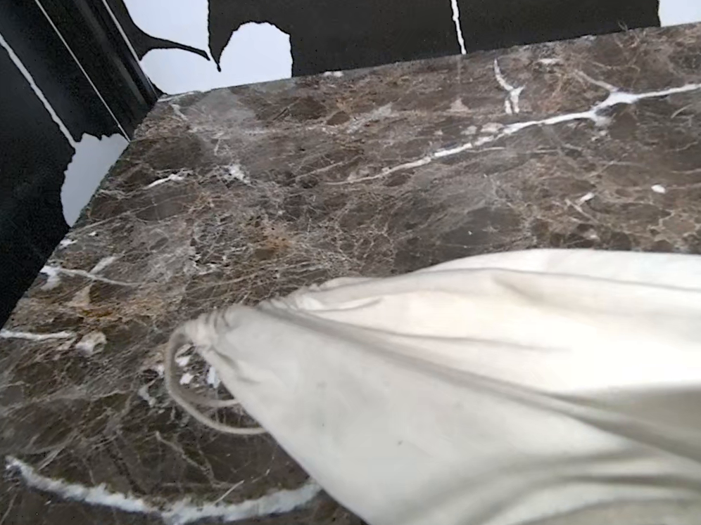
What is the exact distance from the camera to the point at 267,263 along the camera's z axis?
0.874 ft

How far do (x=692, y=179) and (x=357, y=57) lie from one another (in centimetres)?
29.0

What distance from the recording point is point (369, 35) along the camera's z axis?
40.8cm

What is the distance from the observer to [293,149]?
0.337 meters

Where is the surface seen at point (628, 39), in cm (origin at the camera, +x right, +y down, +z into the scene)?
(20.6, -15.5, 32.6)

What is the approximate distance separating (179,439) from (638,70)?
341 mm

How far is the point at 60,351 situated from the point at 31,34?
9.95 inches

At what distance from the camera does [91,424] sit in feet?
0.741

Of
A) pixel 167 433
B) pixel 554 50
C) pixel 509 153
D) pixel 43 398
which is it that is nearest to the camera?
pixel 167 433

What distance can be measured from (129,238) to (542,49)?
31.0 centimetres

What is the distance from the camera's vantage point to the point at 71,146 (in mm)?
418

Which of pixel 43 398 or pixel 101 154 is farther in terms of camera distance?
pixel 101 154

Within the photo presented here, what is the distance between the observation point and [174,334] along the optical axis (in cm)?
24.9

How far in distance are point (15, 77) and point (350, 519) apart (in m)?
0.375

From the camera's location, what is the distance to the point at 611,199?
0.754ft

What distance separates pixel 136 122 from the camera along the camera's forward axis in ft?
1.516

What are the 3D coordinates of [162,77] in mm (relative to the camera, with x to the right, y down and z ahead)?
(-162, -153, 462)

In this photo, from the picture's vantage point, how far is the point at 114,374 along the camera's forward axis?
0.793 ft

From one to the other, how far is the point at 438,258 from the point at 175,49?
0.328 metres

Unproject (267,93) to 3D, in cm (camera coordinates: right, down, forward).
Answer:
(-6.2, -12.6, 40.0)

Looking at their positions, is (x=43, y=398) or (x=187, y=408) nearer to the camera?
(x=187, y=408)

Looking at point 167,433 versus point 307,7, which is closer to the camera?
point 167,433

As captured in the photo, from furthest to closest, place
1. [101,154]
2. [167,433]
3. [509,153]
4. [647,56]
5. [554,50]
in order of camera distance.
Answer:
[101,154] > [554,50] > [647,56] > [509,153] > [167,433]
